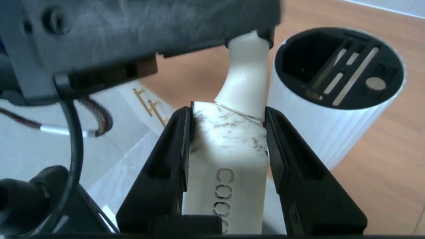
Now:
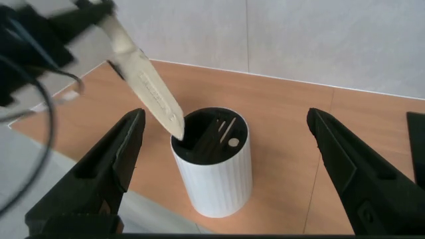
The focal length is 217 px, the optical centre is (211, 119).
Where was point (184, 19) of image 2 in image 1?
out of view
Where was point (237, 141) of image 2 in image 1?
[382, 82]
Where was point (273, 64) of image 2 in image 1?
out of view
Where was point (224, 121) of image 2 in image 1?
[357, 53]
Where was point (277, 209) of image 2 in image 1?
[380, 184]
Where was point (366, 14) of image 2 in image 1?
out of view
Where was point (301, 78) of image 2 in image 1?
out of view
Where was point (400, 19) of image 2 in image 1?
out of view
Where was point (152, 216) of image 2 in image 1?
hidden
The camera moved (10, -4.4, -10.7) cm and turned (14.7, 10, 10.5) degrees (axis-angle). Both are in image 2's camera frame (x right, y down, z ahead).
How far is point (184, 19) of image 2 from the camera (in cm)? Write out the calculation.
In image 1: out of view, so can't triangulate
Depth ~ 86.0 cm
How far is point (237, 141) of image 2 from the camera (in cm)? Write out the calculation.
In image 1: (382, 82)
Lens distortion: small
With the camera's turn undone = (382, 82) rotated by (-14.7, -10, -10.5) degrees = (321, 115)
Disparity in x = 321 - 237 = 84 px
Pixels from centre = 321 - 211 = 110 px
Depth = (focal length * move right - pixels from centre * move ahead) / disparity = (217 * 10 - 110 * (-10.7)) / 84 = (2170 - (-1177)) / 84 = 3347 / 84 = 39.8 cm
